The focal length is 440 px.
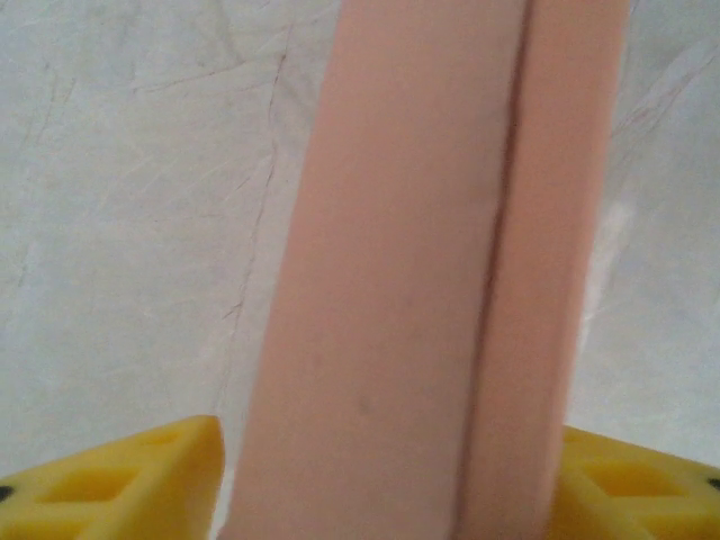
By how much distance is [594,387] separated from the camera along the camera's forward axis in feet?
0.518

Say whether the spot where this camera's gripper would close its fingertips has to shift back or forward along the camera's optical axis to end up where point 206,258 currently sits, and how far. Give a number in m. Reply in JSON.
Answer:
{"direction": "forward", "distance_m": 0.068}

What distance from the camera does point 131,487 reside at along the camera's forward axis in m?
0.063

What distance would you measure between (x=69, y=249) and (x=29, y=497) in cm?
12.3

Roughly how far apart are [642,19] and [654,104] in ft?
0.115

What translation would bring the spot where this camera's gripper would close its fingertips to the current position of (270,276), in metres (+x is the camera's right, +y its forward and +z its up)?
(-0.031, 0.068, 0.033)

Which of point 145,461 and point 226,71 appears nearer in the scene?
point 145,461

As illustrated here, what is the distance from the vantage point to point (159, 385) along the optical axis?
6.14 inches

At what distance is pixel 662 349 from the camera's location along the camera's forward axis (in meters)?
0.159

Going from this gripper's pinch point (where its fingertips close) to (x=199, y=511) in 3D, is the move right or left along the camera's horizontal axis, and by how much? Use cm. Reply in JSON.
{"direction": "left", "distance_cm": 2.9}

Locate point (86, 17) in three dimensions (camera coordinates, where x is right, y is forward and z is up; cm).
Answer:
(-10.4, 17.0, 9.9)

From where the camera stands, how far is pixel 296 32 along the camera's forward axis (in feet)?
0.561

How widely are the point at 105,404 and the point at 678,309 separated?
21.1 cm

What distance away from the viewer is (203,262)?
0.161m

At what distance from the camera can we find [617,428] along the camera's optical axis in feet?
0.513

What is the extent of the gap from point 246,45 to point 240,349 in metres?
0.116

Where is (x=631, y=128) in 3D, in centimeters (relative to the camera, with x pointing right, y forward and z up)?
(10.7, 16.8, 5.5)

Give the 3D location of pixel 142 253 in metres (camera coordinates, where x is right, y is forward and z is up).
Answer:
(-0.077, 0.161, 0.007)

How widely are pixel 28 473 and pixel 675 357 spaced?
191mm

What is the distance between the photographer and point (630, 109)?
16.9cm

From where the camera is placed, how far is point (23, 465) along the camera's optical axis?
0.152 meters

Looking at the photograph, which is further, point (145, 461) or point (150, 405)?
point (150, 405)

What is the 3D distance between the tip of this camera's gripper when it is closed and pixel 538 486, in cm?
4.4

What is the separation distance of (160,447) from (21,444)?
118 mm

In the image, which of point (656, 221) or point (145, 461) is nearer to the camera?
point (145, 461)
